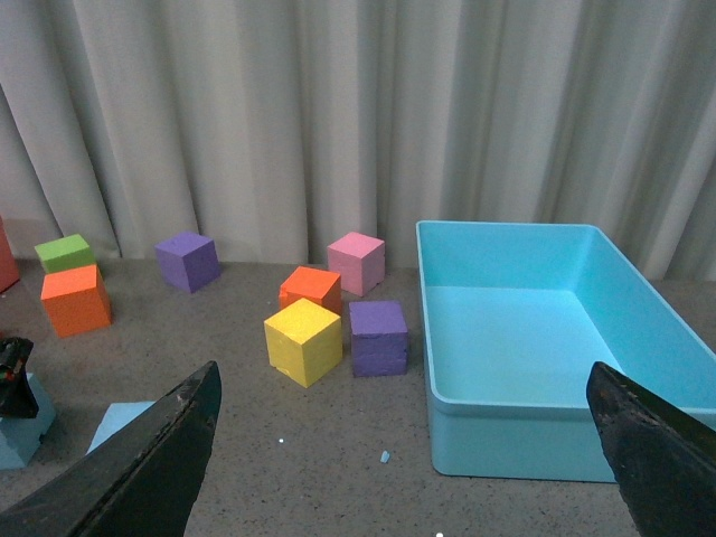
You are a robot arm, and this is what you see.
Is the blue block at (20, 433) higher or lower than the gripper's aim point in the wrist camera, and by what distance?
25.1 cm down
How far forward must the end effector still travel before its fingertips come level with the blue block at (20, 433)?
19.2 cm
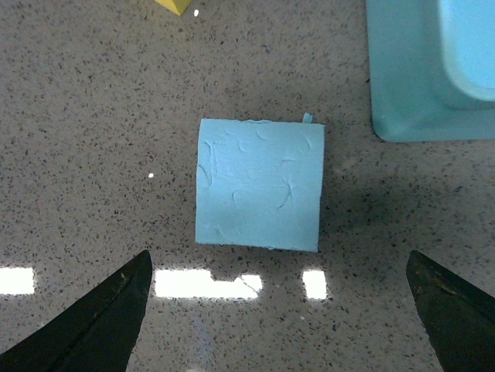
Is the blue block at (260, 172) higher or lower than the gripper's aim point in the wrist camera, and by what distance?
0.5 cm up
How far forward must the end effector still travel before its fingertips come level with the blue block at (260, 172)?
5.2 cm
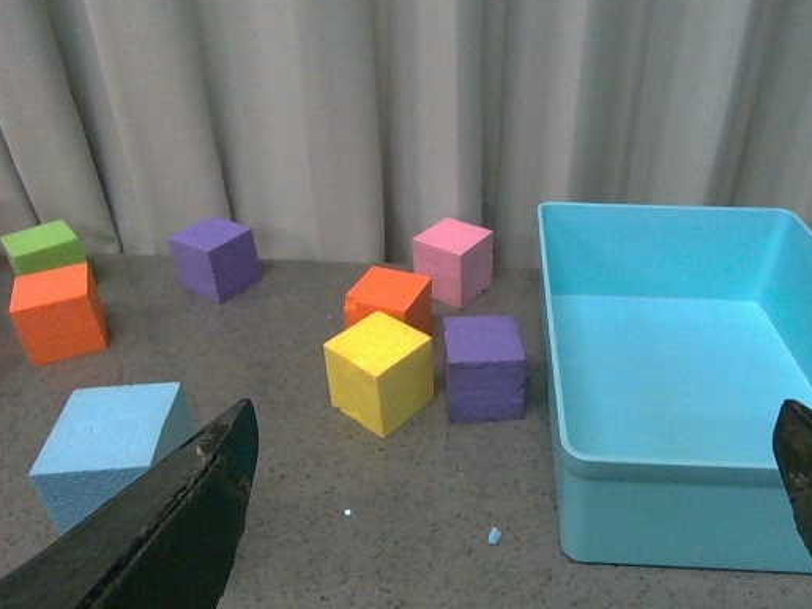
Is the blue block at (112, 433) higher or lower than the gripper's aim point in the wrist camera, and by what distance?
17.4 cm down
How far forward must the end effector still travel before its fingertips come level with the blue block at (112, 433)?
17.4 cm
